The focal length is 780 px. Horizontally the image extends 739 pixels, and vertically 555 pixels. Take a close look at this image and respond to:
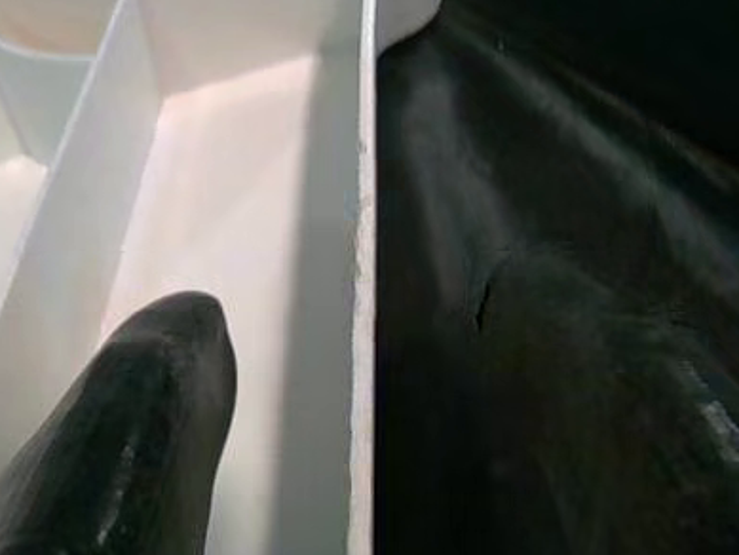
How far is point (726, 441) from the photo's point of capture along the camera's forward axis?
6.5cm

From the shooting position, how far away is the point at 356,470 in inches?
2.75

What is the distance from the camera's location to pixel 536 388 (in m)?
0.084

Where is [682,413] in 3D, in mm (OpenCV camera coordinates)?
(26, 11, 69)

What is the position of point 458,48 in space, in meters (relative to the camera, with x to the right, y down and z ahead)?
(0.024, -0.061, 0.206)

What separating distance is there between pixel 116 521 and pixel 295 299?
103 millimetres

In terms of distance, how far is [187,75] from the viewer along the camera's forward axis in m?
0.215

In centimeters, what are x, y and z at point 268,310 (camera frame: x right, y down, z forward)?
(-2.1, 0.7, 16.1)

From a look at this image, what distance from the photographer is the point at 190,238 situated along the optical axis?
175 mm

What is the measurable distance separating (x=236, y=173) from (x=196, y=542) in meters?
0.126

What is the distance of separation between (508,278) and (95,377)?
4.6 cm

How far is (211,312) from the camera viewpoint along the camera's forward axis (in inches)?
3.64

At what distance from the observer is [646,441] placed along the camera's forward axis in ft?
0.231

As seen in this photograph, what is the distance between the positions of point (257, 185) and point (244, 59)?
53mm

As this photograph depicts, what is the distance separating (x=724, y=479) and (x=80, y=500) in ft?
0.164

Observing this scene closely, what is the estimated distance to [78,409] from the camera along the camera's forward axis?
68 mm

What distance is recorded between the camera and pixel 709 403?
0.226 ft
